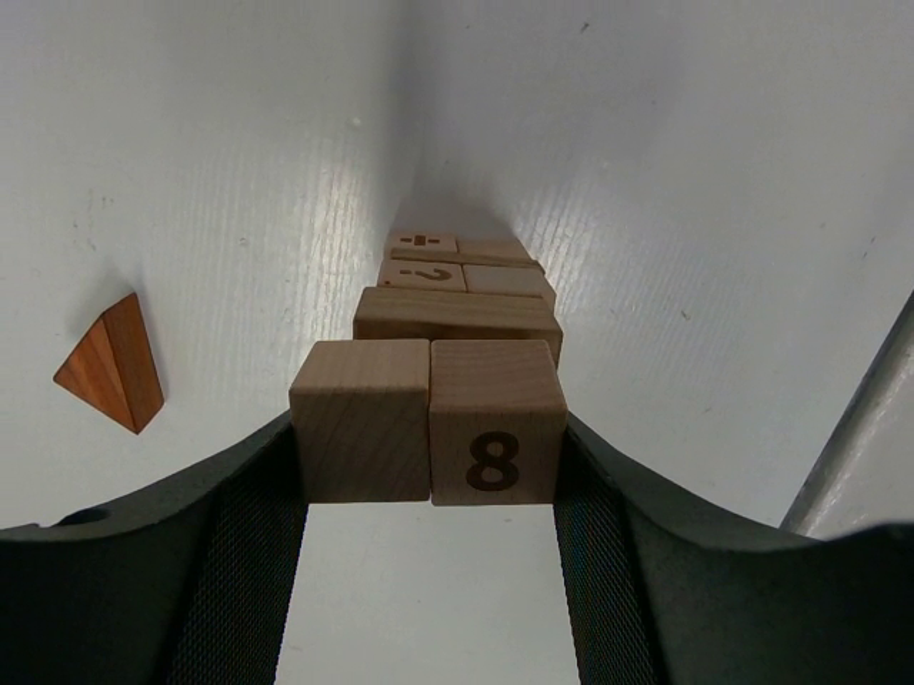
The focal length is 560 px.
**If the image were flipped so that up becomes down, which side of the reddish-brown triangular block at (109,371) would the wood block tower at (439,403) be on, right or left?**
right

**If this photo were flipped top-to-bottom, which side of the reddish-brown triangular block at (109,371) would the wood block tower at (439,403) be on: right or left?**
right

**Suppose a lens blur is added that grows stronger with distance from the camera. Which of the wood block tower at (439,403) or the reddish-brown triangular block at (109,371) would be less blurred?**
the wood block tower

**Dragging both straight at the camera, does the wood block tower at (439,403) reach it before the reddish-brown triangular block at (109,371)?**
yes

